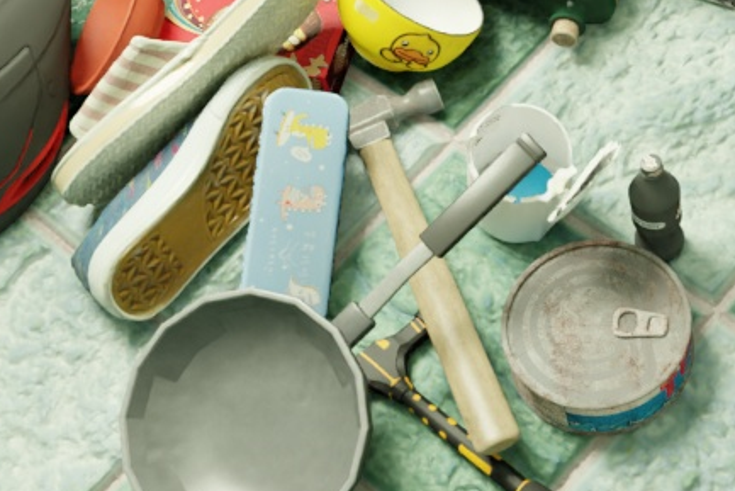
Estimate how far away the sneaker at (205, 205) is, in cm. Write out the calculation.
Edge pixels: (307, 77), (96, 300)
Physical size across the view ≈ 23.2 cm
Size in pixels = √((307 − 96)² + (300 − 77)²) = 307 px
Focal length ≈ 1560 px
Distance from the camera = focal length × physical size ÷ size in pixels = 1560 × 23.2 ÷ 307 = 117.9 cm
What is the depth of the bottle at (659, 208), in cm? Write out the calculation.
Edge pixels: (652, 153), (661, 259)
Physical size across the view ≈ 7.4 cm
Size in pixels = √((661 − 652)² + (259 − 153)²) = 106 px
Distance from the camera = focal length × physical size ÷ size in pixels = 1560 × 7.4 ÷ 106 = 108.9 cm
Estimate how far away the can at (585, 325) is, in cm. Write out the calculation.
Edge pixels: (594, 240), (594, 433)
Physical size across the view ≈ 13.3 cm
Size in pixels = 433 − 240 = 193 px
Distance from the camera = focal length × physical size ÷ size in pixels = 1560 × 13.3 ÷ 193 = 107.5 cm
